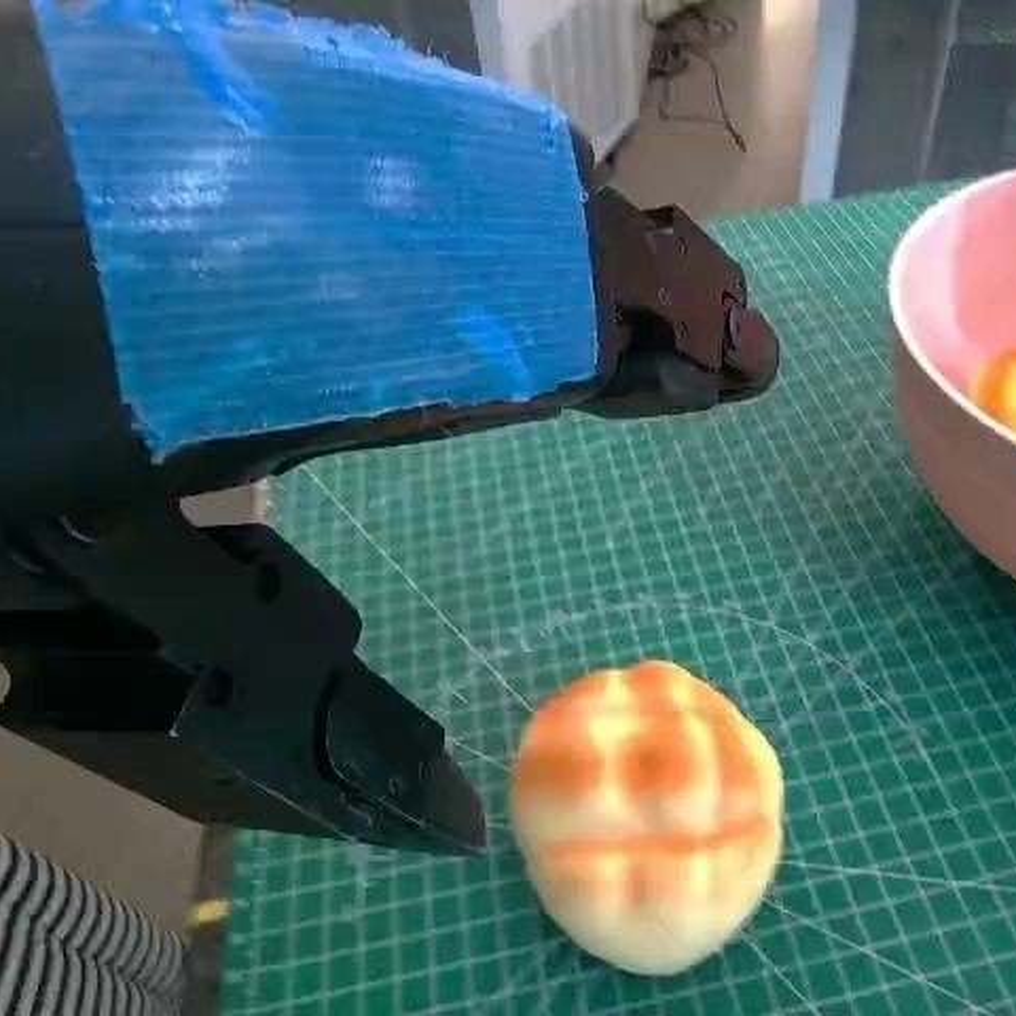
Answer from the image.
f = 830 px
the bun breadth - 7 cm
